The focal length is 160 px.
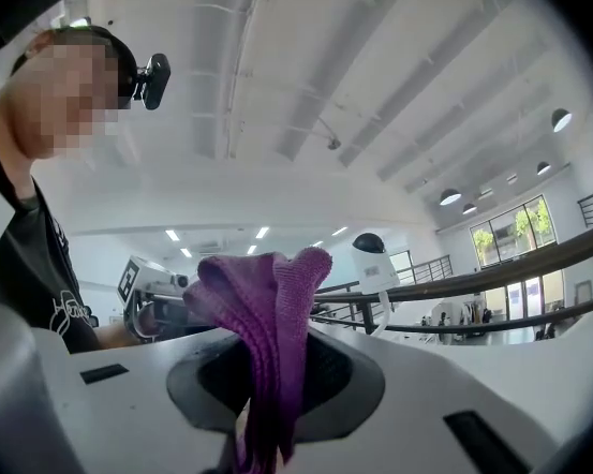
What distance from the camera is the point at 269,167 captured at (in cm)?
306.4

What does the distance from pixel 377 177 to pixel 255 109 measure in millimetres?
4089

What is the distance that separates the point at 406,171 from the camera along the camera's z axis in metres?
4.26

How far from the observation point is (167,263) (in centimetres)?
586.4

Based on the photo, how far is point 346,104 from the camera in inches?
92.17

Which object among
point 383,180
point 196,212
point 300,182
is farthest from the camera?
point 383,180

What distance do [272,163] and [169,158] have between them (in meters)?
1.95

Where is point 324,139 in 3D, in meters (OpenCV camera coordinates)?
(0.602, -1.999, 3.058)

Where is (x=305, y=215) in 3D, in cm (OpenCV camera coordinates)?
(17.5, -44.4, 323.6)

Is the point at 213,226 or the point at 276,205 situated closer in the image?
the point at 213,226

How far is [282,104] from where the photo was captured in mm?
2080

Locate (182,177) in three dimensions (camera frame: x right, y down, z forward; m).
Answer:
(-1.878, -1.022, 2.231)

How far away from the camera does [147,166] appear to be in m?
1.96

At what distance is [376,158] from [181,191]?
4.49 meters

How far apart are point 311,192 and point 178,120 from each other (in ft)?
9.02

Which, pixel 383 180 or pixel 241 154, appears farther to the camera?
pixel 383 180

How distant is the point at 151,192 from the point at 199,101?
1568mm

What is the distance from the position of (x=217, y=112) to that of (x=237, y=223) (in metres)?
1.69

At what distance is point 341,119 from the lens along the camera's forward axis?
8.700ft

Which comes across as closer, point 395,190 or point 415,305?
point 415,305

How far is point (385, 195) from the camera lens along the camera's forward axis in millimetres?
4720

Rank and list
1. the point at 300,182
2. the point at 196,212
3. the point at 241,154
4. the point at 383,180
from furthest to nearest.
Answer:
1. the point at 383,180
2. the point at 300,182
3. the point at 241,154
4. the point at 196,212

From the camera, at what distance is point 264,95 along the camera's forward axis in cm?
185.6
